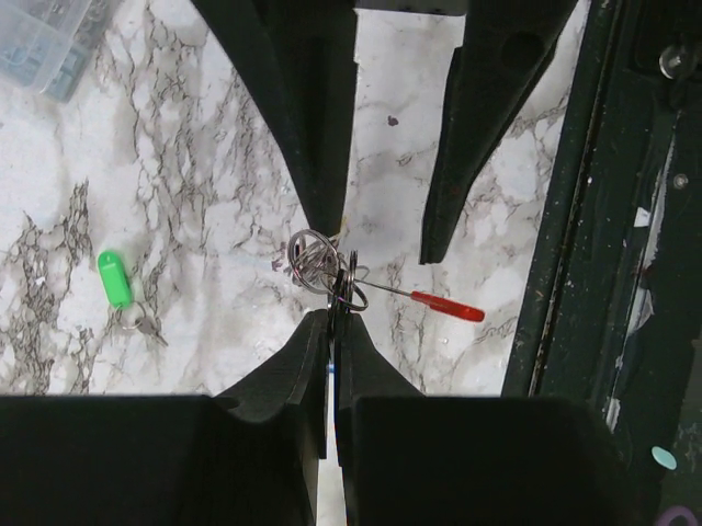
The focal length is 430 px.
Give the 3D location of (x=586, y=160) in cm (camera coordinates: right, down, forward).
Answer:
(19.6, -9.1, 36.1)

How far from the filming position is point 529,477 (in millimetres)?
31

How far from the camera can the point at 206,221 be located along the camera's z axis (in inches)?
13.93

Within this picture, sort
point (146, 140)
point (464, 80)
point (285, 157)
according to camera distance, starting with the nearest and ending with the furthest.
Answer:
point (464, 80) < point (285, 157) < point (146, 140)

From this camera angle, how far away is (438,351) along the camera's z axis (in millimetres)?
363

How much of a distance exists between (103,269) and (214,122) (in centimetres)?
15.1

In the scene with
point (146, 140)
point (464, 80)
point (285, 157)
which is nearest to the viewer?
point (464, 80)

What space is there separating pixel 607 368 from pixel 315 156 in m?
0.350

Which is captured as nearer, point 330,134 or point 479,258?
point 330,134

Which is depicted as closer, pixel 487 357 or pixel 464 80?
pixel 464 80

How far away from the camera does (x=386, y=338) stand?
1.185 ft

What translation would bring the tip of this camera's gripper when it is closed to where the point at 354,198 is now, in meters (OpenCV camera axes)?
(0.007, -0.076, 0.207)

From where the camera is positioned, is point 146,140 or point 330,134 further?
point 146,140

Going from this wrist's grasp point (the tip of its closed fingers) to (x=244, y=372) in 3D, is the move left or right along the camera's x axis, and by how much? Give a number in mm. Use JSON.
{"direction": "left", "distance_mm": 86}

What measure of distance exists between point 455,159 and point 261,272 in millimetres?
269

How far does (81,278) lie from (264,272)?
6.01 inches

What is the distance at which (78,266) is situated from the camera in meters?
0.353

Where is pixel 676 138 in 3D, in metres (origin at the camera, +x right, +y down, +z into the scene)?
(0.270, -0.109, 0.357)

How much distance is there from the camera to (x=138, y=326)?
1.159 ft

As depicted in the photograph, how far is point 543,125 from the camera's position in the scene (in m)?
0.357

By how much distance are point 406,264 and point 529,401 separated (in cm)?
32.6

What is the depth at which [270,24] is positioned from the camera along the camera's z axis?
0.311 feet

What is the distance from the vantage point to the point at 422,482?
3.0cm

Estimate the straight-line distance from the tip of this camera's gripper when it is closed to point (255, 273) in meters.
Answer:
0.221

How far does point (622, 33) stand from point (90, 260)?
0.483 metres

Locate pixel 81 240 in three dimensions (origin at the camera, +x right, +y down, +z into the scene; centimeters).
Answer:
(-22.6, -2.3, 35.3)

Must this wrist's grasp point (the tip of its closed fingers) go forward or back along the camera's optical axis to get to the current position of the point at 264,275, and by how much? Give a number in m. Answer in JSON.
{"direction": "forward", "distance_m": 0.208}
